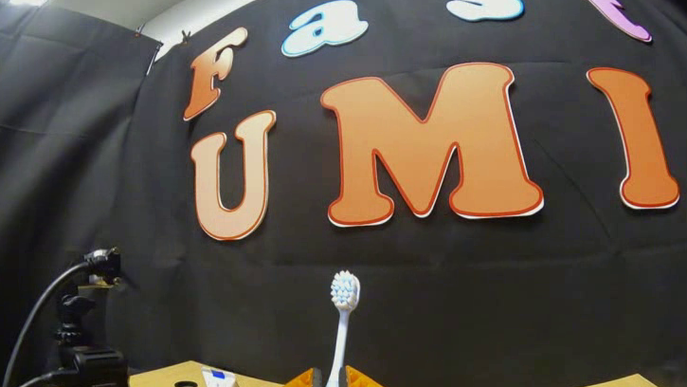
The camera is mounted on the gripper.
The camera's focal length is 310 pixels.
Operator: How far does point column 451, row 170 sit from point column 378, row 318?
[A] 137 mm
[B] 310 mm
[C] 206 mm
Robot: [B] 310 mm
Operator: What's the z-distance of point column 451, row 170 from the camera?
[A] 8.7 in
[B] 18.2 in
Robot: [B] 18.2 in
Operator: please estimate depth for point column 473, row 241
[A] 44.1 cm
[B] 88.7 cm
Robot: [A] 44.1 cm
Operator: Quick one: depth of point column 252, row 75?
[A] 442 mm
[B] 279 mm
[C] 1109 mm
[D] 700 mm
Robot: [D] 700 mm
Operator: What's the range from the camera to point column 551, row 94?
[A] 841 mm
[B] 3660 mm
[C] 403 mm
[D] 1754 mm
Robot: [C] 403 mm
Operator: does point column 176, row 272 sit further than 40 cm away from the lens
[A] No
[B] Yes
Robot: [B] Yes
